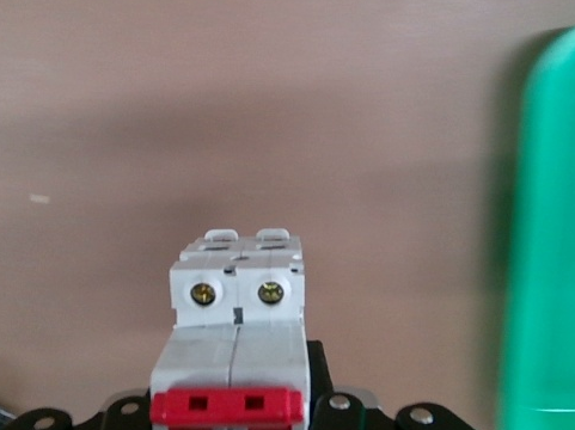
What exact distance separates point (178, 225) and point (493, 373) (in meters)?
0.216

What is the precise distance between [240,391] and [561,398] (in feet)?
0.910

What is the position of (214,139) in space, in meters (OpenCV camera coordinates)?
(-0.041, -0.043, 0.259)

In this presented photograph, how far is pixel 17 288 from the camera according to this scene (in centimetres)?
29.2

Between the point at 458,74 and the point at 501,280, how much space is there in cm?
12.3

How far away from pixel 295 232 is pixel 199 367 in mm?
169

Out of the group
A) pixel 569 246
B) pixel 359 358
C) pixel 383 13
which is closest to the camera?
pixel 383 13

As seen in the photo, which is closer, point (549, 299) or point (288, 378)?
point (288, 378)

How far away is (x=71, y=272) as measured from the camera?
28.7 cm

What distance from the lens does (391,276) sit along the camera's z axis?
27.9cm

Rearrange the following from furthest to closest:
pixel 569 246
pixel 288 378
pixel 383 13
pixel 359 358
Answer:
pixel 359 358 > pixel 569 246 > pixel 383 13 > pixel 288 378

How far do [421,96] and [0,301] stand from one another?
0.946 feet

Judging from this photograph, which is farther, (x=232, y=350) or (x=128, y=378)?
(x=128, y=378)

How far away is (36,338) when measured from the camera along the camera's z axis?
30.3cm

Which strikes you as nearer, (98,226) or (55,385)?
(98,226)

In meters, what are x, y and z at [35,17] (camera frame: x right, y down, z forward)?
(-0.137, -0.107, 0.242)

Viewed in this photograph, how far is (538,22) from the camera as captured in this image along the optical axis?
0.233m

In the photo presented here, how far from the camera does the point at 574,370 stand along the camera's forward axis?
292 mm

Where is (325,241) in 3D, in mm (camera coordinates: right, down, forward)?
(22, 16, 274)

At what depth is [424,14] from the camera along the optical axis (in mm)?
234

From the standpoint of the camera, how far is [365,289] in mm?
283

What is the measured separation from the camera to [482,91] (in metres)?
0.244

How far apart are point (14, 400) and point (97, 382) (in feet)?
0.208
